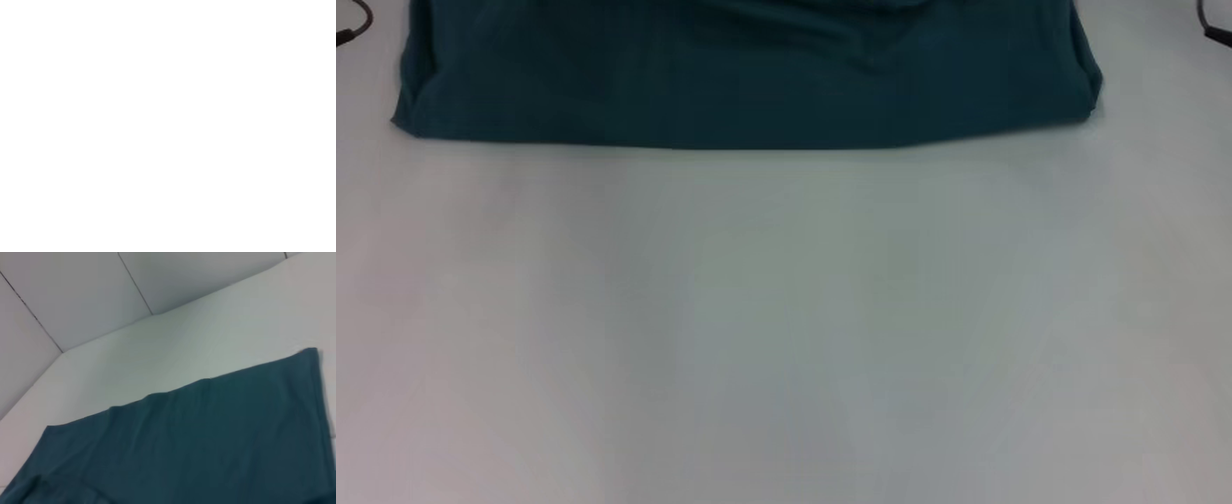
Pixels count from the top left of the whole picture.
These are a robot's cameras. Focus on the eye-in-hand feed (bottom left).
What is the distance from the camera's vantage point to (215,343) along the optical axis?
0.62 m

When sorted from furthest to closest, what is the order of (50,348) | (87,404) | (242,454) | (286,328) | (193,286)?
(50,348) > (193,286) > (87,404) > (286,328) > (242,454)

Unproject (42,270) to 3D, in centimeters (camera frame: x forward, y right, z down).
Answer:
(94.8, -37.9, -32.4)

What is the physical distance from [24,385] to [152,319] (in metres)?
0.44

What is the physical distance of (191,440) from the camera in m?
0.42

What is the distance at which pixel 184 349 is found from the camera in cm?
67.5

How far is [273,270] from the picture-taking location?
779 mm

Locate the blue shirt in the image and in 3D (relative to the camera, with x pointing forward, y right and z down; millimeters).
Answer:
(199,436), at (421, 38, 75)

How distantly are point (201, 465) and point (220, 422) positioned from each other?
70 mm

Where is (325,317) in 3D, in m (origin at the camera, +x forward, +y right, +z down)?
(0.505, 0.244, -0.098)

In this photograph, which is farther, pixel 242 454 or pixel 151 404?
pixel 151 404

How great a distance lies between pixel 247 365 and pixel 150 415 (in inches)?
6.92

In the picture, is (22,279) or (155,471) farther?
(22,279)

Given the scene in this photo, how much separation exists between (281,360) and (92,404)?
0.40 meters

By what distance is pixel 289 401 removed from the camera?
39.1cm

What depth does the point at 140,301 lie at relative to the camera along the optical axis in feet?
3.06

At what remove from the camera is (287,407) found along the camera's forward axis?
38.4 centimetres

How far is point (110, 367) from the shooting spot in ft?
2.65
